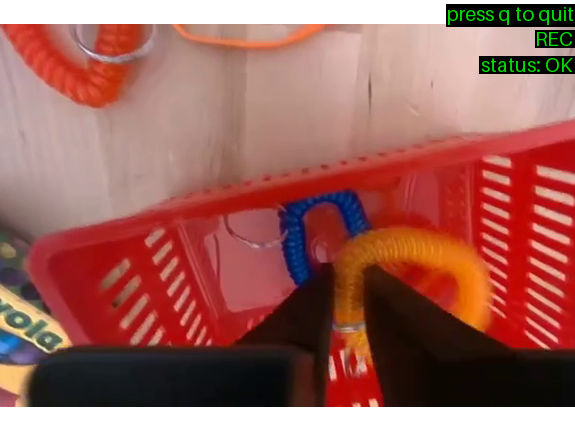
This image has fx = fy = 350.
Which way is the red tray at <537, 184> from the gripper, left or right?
Right
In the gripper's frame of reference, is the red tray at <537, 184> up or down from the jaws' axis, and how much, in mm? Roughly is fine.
26mm up
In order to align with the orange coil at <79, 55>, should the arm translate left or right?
Left
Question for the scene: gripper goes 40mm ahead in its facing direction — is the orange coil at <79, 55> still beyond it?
No
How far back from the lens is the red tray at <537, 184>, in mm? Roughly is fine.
116mm
